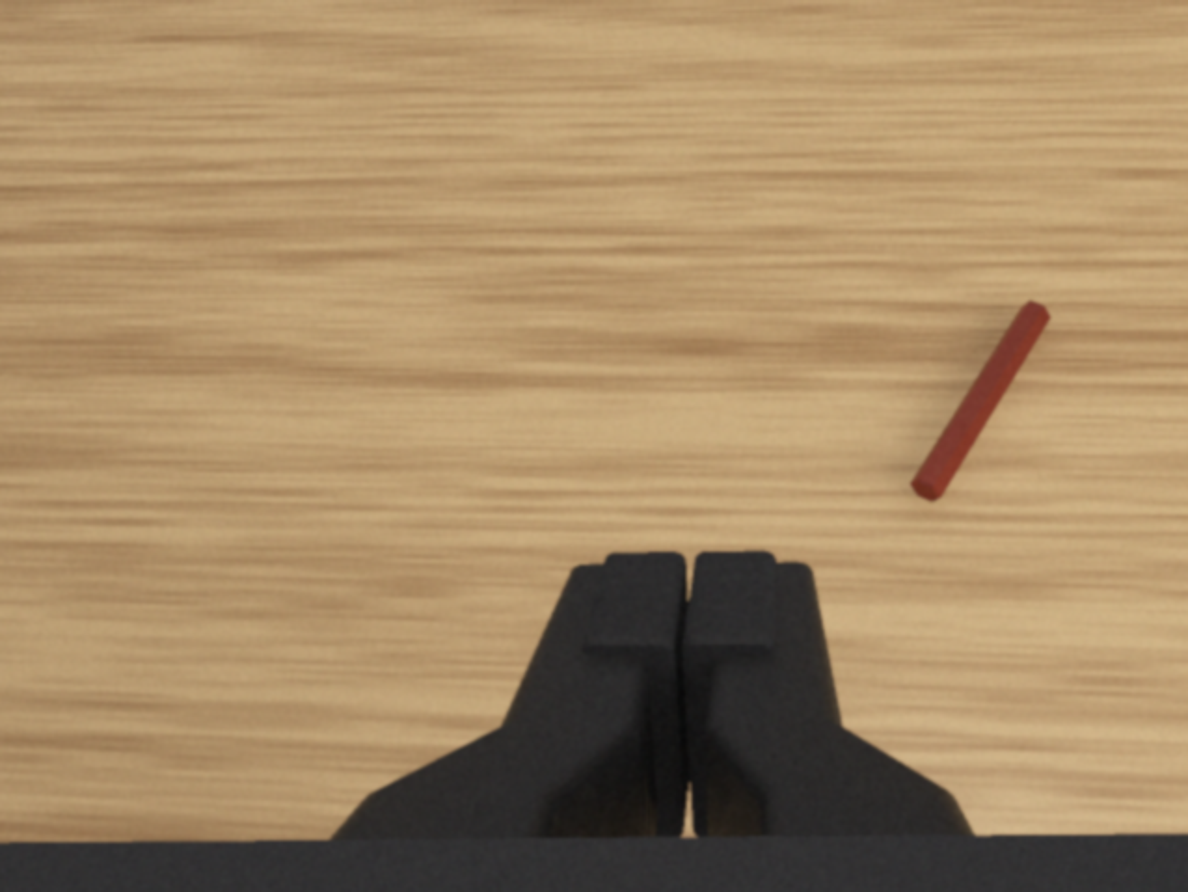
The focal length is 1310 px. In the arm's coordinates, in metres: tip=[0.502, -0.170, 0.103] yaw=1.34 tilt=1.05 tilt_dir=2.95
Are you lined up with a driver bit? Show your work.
Driver bit: at (980, 403)
Spot straight below the gripper: (752, 839)
Offset right in the picture: about 0.036 m
Offset up in the picture: about 0.067 m
Picture right, in the arm's axes = (cos(yaw), sin(yaw)) = (cos(1.34), sin(1.34)) = (0.229, 0.973)
Picture up, in the arm's axes = (-sin(yaw), cos(yaw)) = (-0.973, 0.229)
Move = offset right * picture right + offset up * picture up = 0.036 * (0.229, 0.973) + 0.067 * (-0.973, 0.229) = (-0.057, 0.050) m
Goal = tip + move = (0.502, -0.170) + (-0.057, 0.050) = (0.445, -0.120) m
Length of the move = sqrt((-0.057)^2 + 0.050^2) = 0.076 m
Lined up (within 0.02 m)? 0.076 >= 0.02, so no
